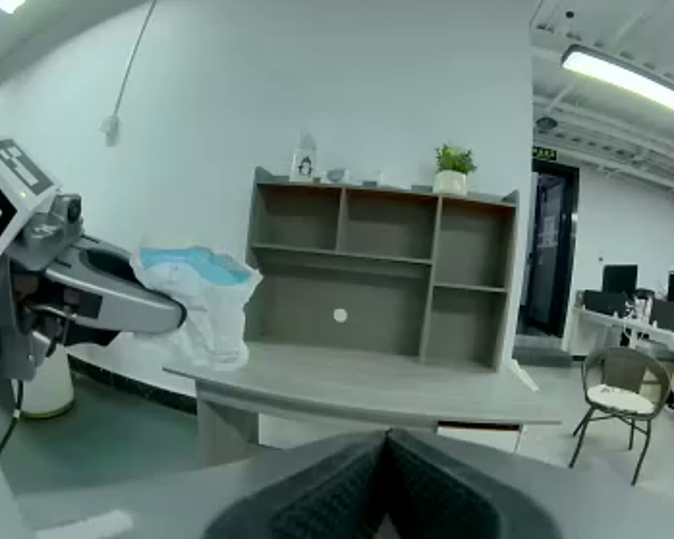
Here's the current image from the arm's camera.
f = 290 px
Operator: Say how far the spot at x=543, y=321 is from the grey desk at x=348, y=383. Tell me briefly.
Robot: I'd say 4.19 m.
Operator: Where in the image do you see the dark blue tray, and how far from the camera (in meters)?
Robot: I don't see the dark blue tray anywhere in the frame.
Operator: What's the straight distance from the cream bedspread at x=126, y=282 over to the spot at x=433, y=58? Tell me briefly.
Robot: I don't see the cream bedspread anywhere in the frame.
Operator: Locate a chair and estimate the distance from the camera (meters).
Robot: x=617, y=391, 1.26 m
